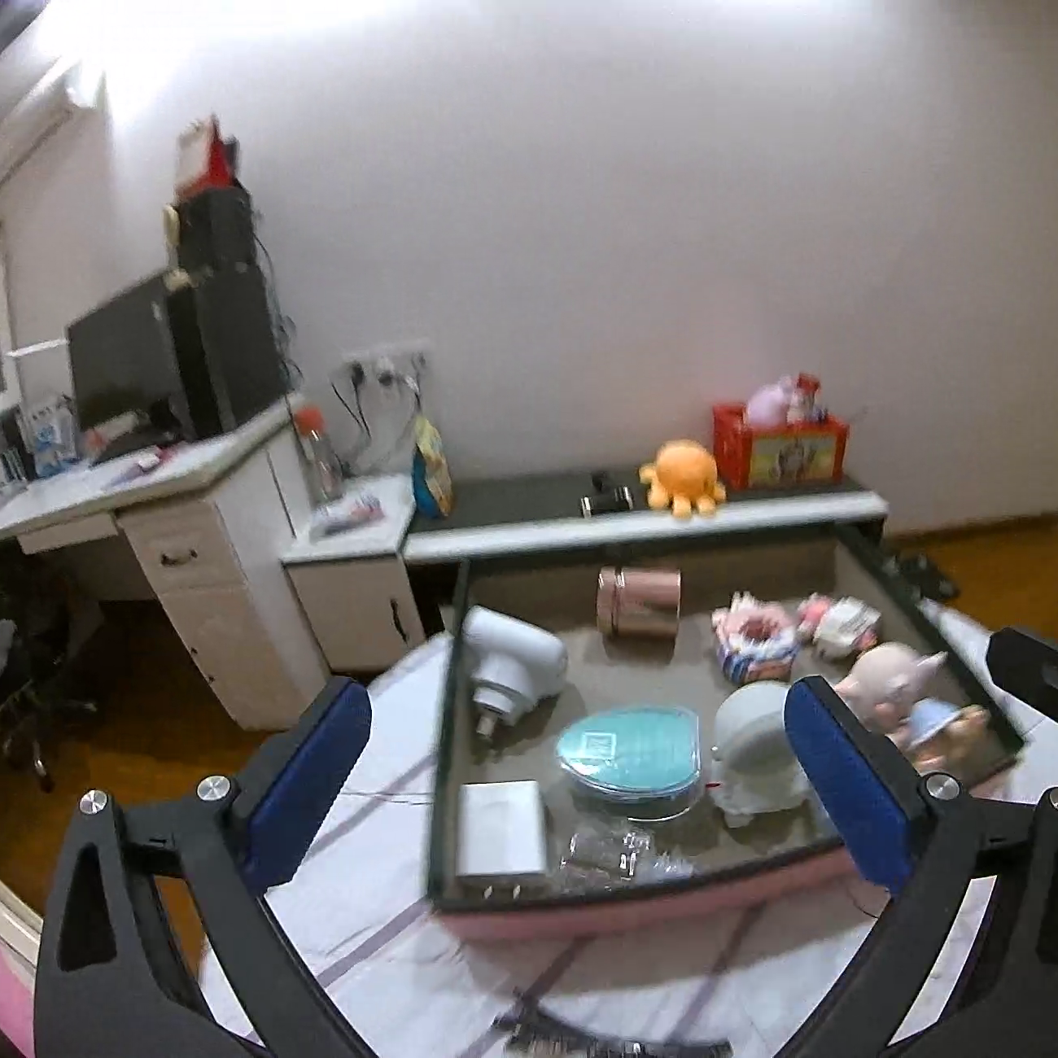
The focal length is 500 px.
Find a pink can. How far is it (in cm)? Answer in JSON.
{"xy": [638, 606], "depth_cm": 30.9}
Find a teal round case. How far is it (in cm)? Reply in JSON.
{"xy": [629, 745], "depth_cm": 22.0}
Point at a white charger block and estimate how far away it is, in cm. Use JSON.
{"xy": [501, 826], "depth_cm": 19.6}
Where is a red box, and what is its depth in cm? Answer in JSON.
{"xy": [780, 447], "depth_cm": 114.7}
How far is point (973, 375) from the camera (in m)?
1.29
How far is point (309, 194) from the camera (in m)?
0.92
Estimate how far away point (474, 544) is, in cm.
105.6
